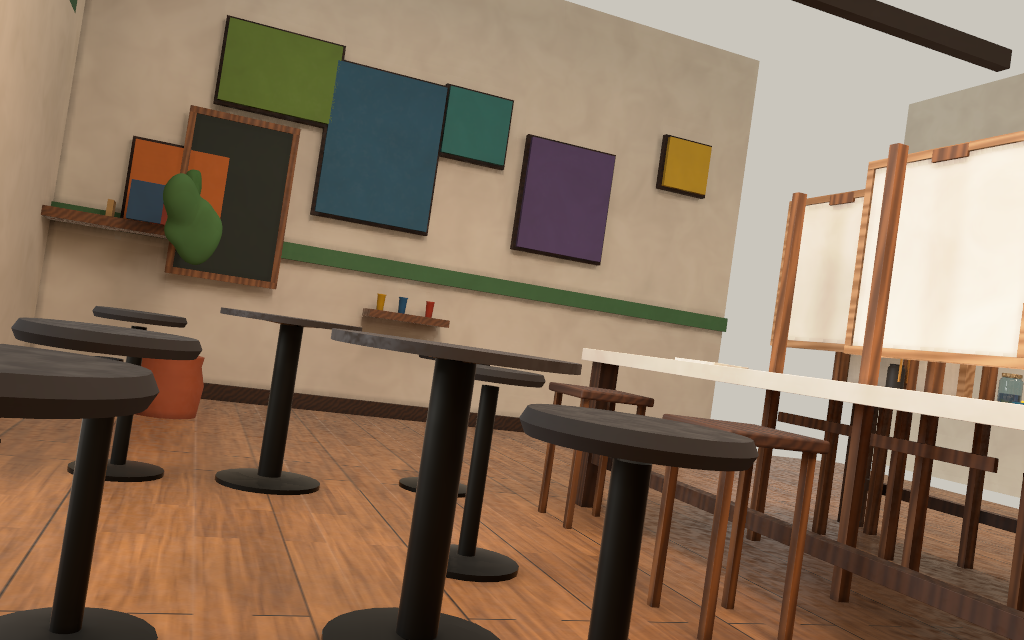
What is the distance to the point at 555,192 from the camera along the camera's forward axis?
715.8 cm

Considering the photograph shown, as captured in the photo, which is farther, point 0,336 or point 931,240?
point 0,336

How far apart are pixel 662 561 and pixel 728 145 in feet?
19.911

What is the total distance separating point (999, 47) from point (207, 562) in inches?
286.96

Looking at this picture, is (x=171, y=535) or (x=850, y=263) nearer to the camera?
(x=171, y=535)

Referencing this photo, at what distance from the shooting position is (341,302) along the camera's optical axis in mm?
6650

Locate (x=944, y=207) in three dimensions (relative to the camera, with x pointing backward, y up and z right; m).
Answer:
(-3.129, 0.425, 1.634)

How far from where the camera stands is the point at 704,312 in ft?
25.803

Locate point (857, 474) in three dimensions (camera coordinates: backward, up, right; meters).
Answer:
(-2.982, -0.557, 1.245)

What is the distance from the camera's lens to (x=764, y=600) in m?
2.848

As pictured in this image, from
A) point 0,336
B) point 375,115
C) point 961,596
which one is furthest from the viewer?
point 375,115

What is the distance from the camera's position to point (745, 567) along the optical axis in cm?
330.1

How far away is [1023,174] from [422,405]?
193.96 inches

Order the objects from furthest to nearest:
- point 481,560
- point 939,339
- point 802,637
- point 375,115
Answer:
point 375,115, point 939,339, point 481,560, point 802,637

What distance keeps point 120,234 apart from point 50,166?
0.663 m

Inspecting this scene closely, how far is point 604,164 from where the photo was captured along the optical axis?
7.318 meters

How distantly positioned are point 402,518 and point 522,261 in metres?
4.148

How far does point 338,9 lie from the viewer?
6.584 meters

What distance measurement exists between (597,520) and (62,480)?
222.1cm

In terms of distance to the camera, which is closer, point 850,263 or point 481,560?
point 481,560

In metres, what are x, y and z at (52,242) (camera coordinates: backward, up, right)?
(-5.913, 0.554, -3.282)

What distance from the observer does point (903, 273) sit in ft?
10.714

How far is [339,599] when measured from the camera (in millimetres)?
2234
